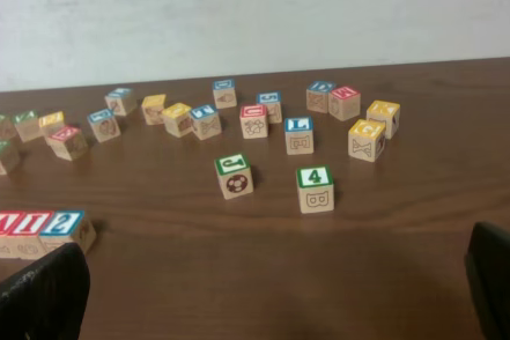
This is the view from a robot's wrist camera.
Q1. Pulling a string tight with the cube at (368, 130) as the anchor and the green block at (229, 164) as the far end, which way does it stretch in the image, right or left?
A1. left

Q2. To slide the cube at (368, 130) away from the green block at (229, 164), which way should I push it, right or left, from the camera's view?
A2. right

